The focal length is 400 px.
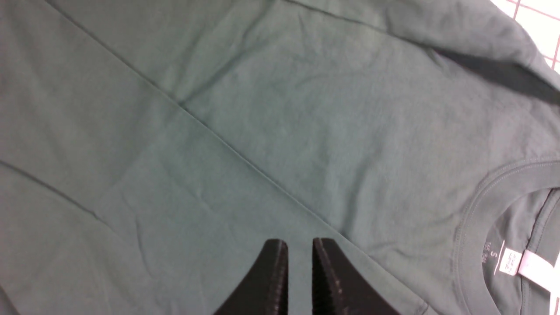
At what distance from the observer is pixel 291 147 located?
0.32m

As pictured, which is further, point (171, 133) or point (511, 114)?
point (511, 114)

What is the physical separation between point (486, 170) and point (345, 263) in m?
0.30

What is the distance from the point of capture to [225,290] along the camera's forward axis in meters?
0.30

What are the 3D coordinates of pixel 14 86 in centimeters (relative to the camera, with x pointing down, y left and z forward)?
(-5.8, 20.3, 29.5)

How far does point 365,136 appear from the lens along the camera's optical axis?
33.7 centimetres

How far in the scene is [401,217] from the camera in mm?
332

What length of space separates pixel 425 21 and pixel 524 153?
0.490 feet

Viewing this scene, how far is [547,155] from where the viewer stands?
1.189 feet

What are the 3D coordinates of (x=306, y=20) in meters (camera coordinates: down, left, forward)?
(-0.124, -0.016, 0.342)

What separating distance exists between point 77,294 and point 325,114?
0.23 metres

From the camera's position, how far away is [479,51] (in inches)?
14.43

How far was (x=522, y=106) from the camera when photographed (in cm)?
36.7

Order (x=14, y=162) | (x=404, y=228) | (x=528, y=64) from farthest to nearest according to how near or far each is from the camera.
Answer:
(x=528, y=64) → (x=404, y=228) → (x=14, y=162)

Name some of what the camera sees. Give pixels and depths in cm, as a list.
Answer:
- small white label (509, 261): 34.0 cm
- curved ribbed collar (472, 215): 34.2 cm

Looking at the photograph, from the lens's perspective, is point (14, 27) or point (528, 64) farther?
point (528, 64)

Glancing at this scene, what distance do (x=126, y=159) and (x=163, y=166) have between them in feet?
0.09

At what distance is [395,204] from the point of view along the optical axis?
0.33 meters
